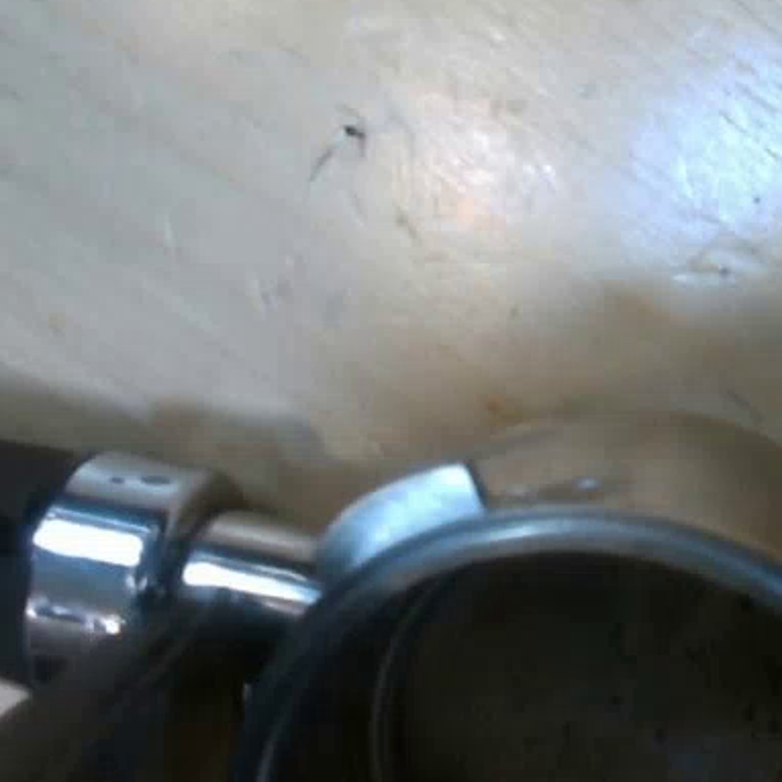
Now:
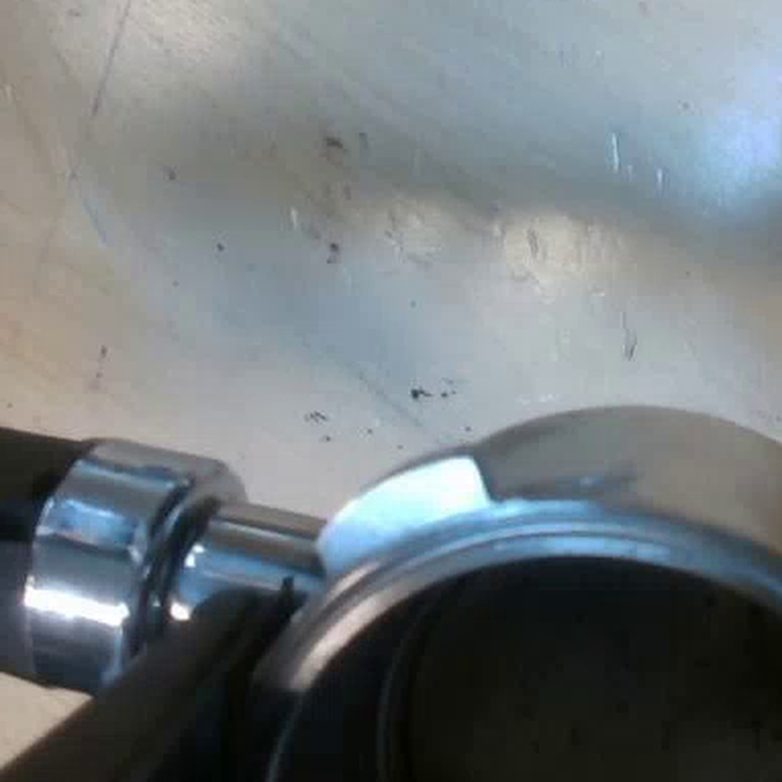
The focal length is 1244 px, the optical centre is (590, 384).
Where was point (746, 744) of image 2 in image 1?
moved
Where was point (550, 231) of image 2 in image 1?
hidden
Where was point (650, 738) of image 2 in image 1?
moved
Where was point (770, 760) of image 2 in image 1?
moved
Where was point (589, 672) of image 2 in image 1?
moved
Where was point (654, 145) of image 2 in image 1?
hidden
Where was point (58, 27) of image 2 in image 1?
out of view
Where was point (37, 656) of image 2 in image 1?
moved
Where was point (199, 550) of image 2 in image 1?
moved
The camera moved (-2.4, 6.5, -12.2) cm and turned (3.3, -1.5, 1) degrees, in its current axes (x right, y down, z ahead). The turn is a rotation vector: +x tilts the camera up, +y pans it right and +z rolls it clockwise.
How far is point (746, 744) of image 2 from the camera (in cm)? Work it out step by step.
Match in image 1: it moved, so can't triangulate
Depth by eye ~ 12.0 cm
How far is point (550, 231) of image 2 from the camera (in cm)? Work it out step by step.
Match in image 1: hidden, so can't triangulate
Depth by eye ~ 25.4 cm
